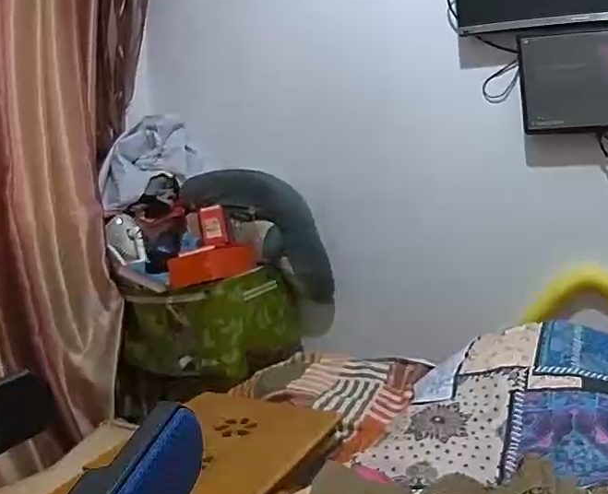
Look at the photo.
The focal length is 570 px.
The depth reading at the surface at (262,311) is 1.87m.
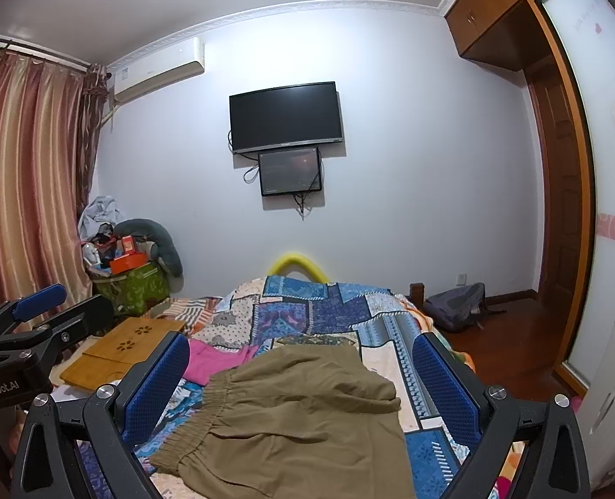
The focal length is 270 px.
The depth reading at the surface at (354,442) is 0.34m.
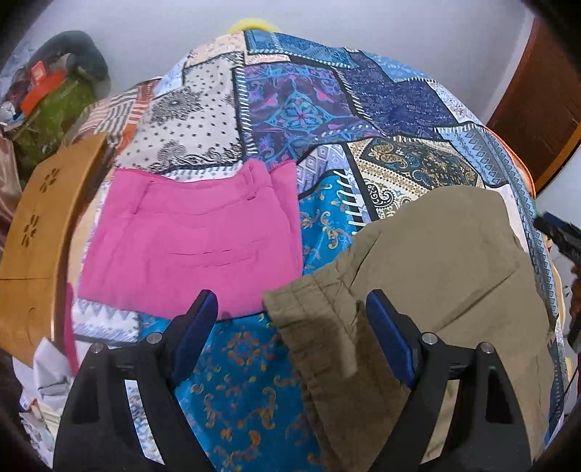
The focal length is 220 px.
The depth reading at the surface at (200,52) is 0.34m.
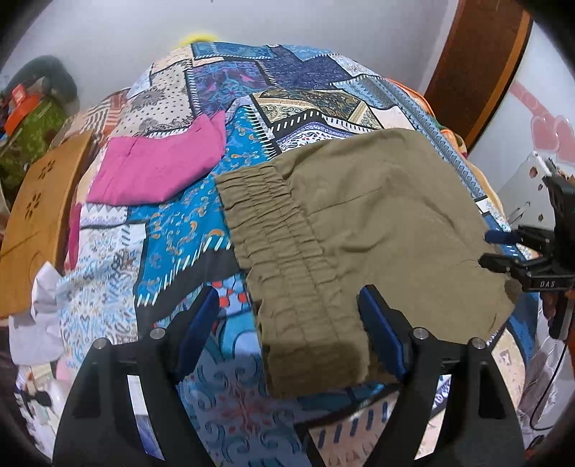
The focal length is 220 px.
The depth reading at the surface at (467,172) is 0.35m.
